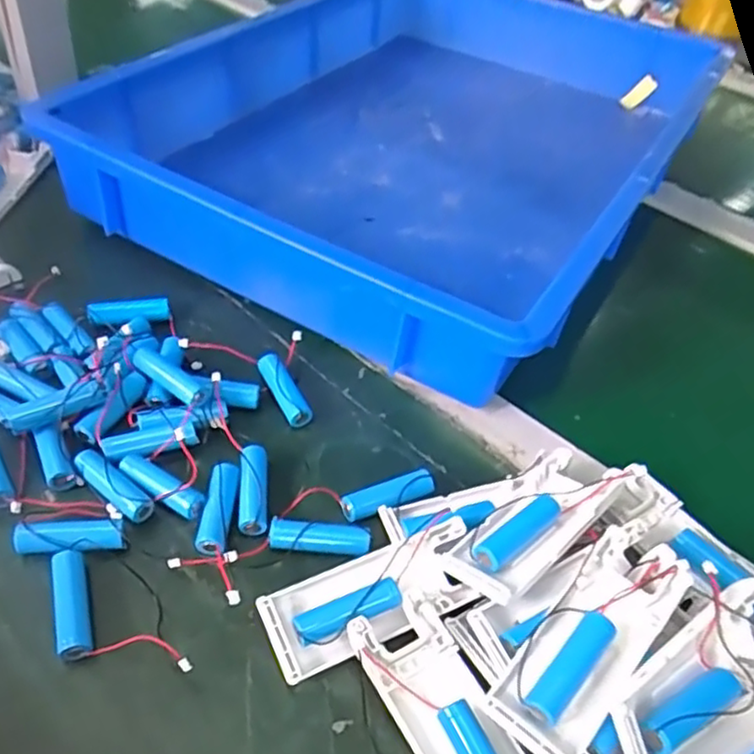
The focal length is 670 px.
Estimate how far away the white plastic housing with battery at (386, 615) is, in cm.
30.6
